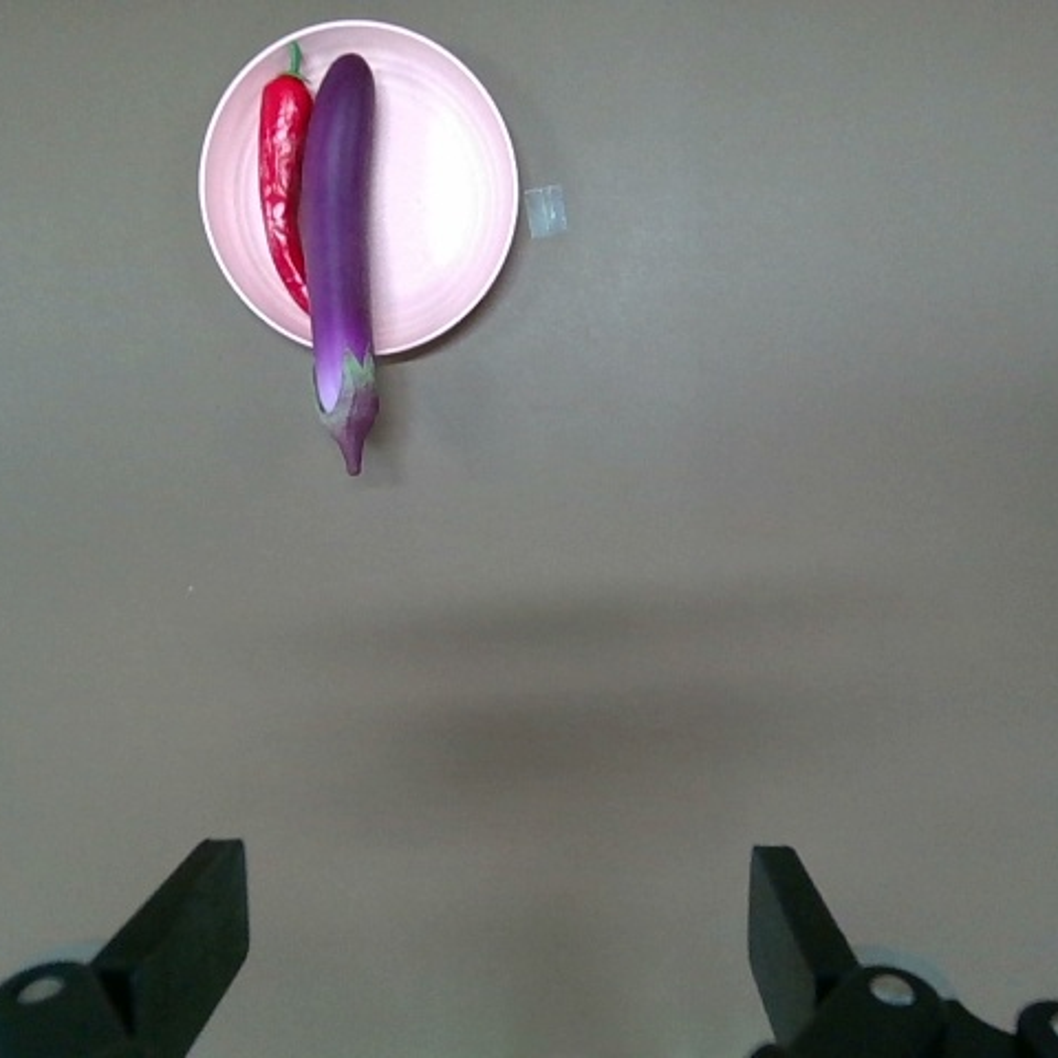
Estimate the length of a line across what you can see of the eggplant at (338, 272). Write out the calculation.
Real size ≈ 23.2 cm
Opposite edges: (335, 60), (341, 448)
Apparent size = √((341 - 335)² + (448 - 60)²) = 388 px
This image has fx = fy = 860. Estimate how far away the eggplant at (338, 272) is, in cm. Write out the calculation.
Distance = focal length × real size / apparent size = 860 × 23.2 / 388 = 51.4 cm
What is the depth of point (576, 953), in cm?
62.3
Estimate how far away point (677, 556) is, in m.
0.576
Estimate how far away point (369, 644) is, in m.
0.592
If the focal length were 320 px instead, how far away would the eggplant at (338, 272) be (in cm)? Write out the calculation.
Distance = focal length × real size / apparent size = 320 × 23.2 / 388 = 19.1 cm
